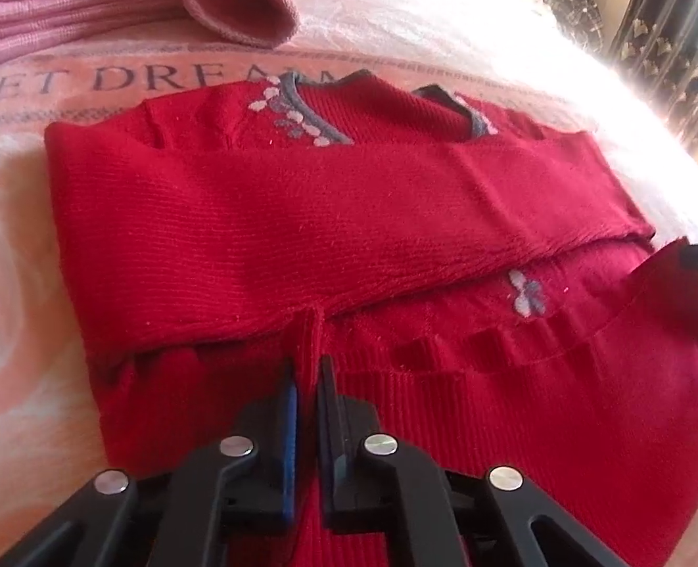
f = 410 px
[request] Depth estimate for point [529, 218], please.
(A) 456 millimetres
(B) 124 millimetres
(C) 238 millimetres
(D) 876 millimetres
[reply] C
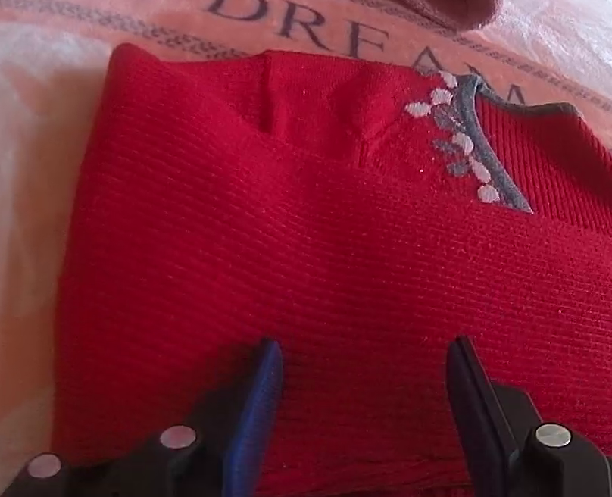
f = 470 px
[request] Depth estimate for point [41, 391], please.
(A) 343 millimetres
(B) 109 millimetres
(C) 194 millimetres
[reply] B
